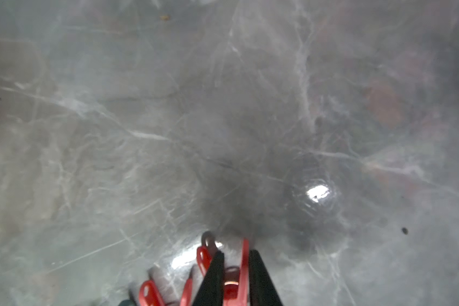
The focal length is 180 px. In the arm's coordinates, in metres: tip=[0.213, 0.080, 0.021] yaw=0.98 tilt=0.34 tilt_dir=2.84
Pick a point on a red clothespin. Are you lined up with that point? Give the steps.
Red clothespin: pixel (240, 286)
Spot straight below the gripper: (231, 260)
Error right in the image ≈ 0.004 m
Error up in the image ≈ -0.020 m
Image right, in the arm's axes = (cos(yaw), sin(yaw)) = (cos(0.98), sin(0.98)) = (0.557, 0.830)
Image up, in the arm's axes = (-sin(yaw), cos(yaw)) = (-0.830, 0.557)
Move = error right · image right + error up · image up = 0.004 · (0.557, 0.830) + (-0.020) · (-0.830, 0.557) = (0.019, -0.008) m
New position = tip + move = (0.213, 0.080) + (0.019, -0.008) = (0.232, 0.072) m
Distance to move = √(0.019² + (-0.008)²) = 0.021 m
Lined up (within 0.02 m)? 0.021 ≥ 0.02, so no
